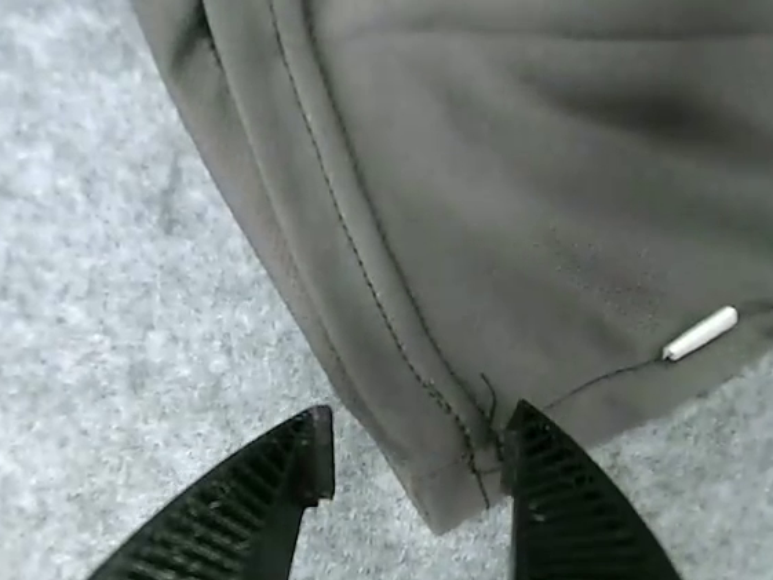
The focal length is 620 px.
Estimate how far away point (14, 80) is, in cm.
13.0
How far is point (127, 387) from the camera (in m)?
0.142
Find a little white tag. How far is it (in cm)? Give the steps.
Location: (700, 335)
Opposite edges: (662, 358), (736, 312)
Size in the image = √((736 - 662)² + (358 - 312)²) = 87 px
Actual size ≈ 2.0 cm
Depth = focal length · actual size / size in the image = 620 · 2.0 / 87 = 14.3 cm
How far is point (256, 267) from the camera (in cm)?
13.9
